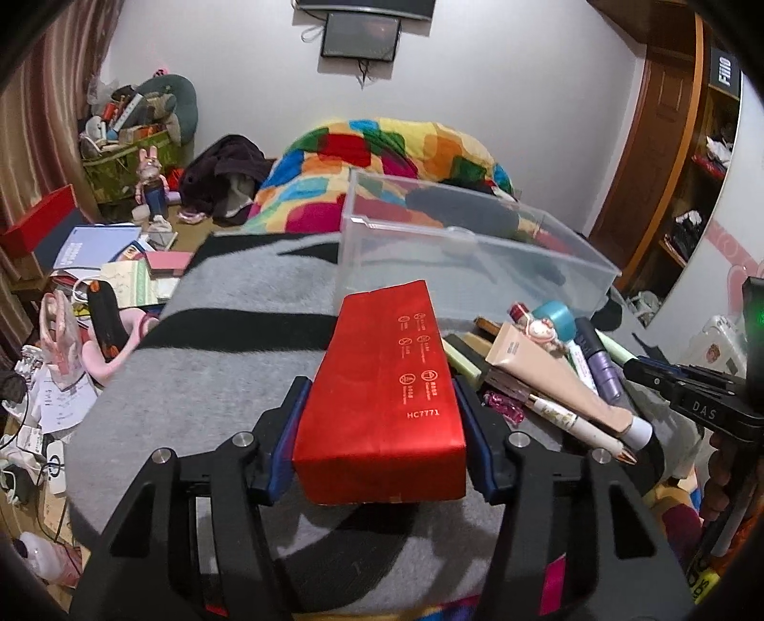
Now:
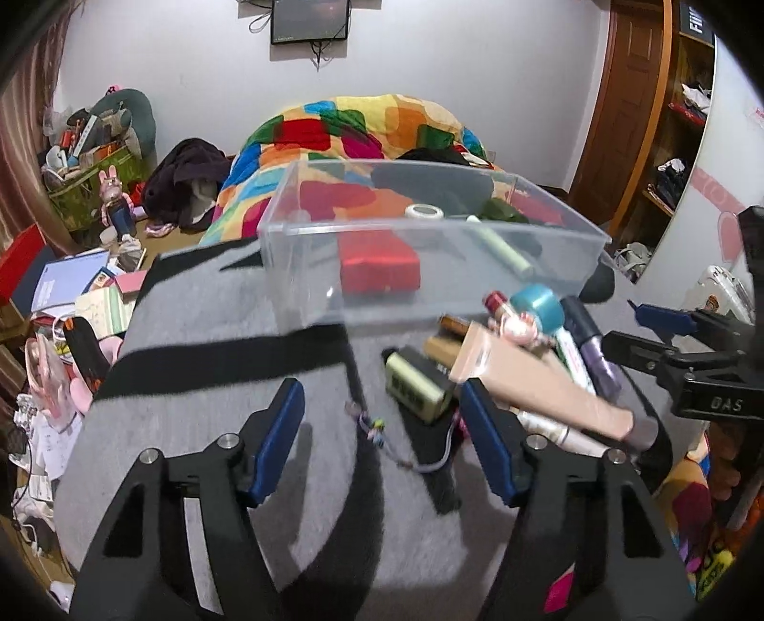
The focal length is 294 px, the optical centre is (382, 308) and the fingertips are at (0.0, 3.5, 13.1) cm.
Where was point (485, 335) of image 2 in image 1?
[515, 331]
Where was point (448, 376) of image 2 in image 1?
[485, 359]
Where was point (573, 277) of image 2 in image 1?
[585, 307]
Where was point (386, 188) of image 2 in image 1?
[419, 211]
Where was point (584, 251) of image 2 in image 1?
[596, 286]
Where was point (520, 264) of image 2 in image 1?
[540, 289]
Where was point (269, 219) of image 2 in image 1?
[350, 212]
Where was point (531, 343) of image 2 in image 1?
[549, 346]
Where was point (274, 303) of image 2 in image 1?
[334, 287]
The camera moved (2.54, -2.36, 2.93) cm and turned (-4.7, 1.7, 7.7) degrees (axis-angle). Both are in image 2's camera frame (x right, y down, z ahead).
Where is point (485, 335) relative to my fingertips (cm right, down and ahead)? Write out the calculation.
Same point in image 1: (515, 331)
Lens distortion: small
Corrected for the turn = (515, 331) rotated by (4.7, -1.7, -7.7) degrees = (505, 290)
Parallax in y = 290 - 335 = -45 px
Pixels from centre = 290 - 308 = -18 px
Depth = (focal length * move down - pixels from centre * move ahead) / parallax = (294 * (-2.36) - (-18) * 2.93) / (-45) = (-693.84 - (-52.74)) / (-45) = -641.1 / (-45) = 14.2 cm
Right of the camera ≈ 5.2 cm
Down from the camera ≈ 1.4 cm
Offset = (right, down, depth) - fingertips = (5.2, 1.4, 14.2) - (0.0, 3.5, 13.1) = (5.2, -2.1, 1.1) cm
If I closed now, would that point be between the fingertips? no
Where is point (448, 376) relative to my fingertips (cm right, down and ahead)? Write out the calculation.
Same point in image 1: (485, 359)
Lens distortion: small
Corrected for the turn = (485, 359) rotated by (4.7, -1.7, -7.7) degrees = (479, 321)
Parallax in y = 321 - 376 = -55 px
Pixels from centre = 321 - 308 = 13 px
Depth = (focal length * move down - pixels from centre * move ahead) / parallax = (294 * (-2.36) - 13 * 2.93) / (-55) = (-693.84 - 38.09) / (-55) = -731.93 / (-55) = 13.3 cm
Right of the camera ≈ 3.1 cm
Down from the camera ≈ 3.2 cm
Offset = (right, down, depth) - fingertips = (3.1, 3.2, 13.3) - (0.0, 3.5, 13.1) = (3.1, -0.3, 0.2) cm
If I closed now, would that point be between the fingertips? maybe
